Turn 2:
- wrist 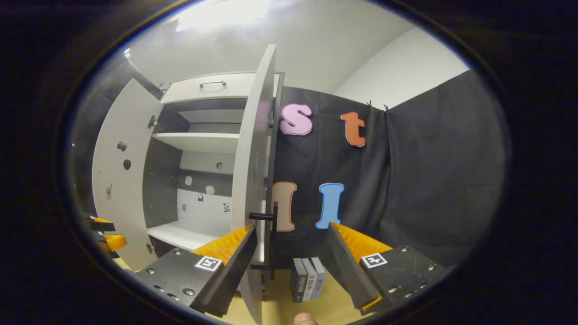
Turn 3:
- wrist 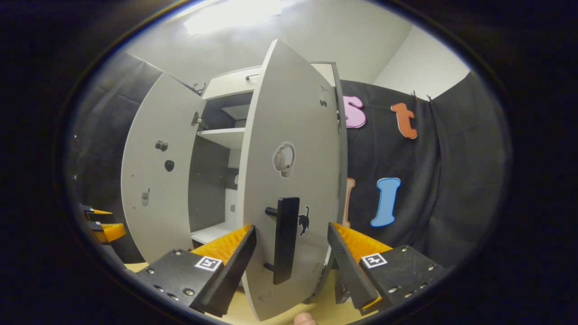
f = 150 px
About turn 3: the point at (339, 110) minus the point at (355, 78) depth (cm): -102.9
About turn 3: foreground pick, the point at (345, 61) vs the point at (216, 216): point at (216, 216)
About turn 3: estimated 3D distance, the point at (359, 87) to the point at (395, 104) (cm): 25.3
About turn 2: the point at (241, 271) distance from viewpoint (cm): 8.0
